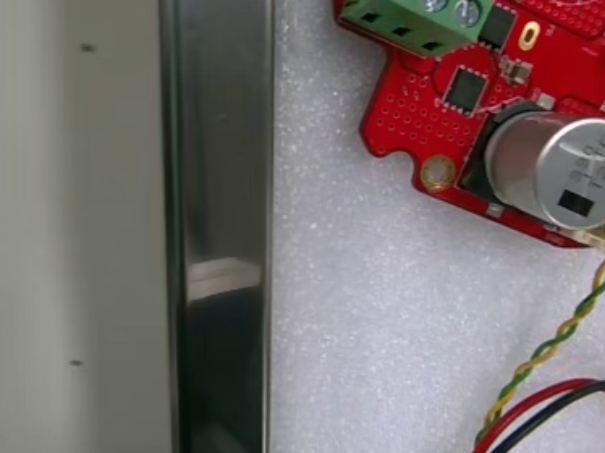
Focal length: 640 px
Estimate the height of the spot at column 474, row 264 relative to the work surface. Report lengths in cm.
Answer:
Its height is 0.0 centimetres.
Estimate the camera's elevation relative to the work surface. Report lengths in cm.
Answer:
It's 14.0 centimetres up.
